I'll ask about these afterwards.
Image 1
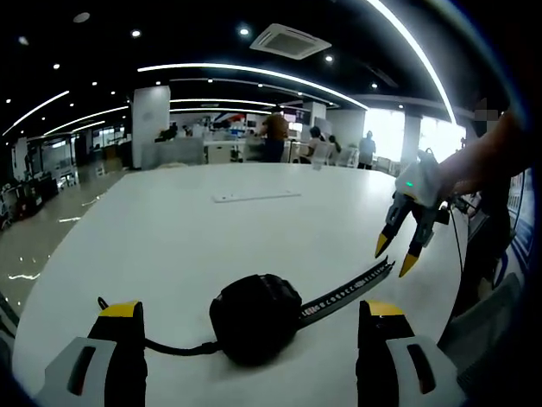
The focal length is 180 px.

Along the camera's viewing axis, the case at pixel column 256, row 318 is 12 cm out.
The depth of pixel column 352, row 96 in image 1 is 480 cm.
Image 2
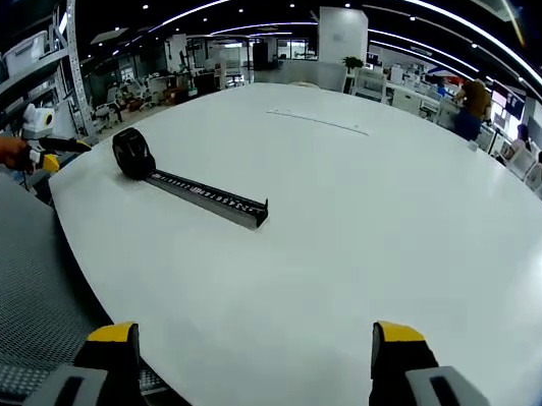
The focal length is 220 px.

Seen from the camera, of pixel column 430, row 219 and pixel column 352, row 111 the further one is pixel column 352, row 111.
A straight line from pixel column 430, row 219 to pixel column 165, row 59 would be 614 cm long.
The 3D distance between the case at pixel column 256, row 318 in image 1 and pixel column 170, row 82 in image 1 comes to 601 cm.
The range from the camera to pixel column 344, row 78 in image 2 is 108 cm.
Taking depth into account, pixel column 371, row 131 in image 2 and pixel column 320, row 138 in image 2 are 19 cm apart.
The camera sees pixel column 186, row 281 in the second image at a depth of 18 cm.
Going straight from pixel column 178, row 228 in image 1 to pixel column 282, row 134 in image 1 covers 322 cm.
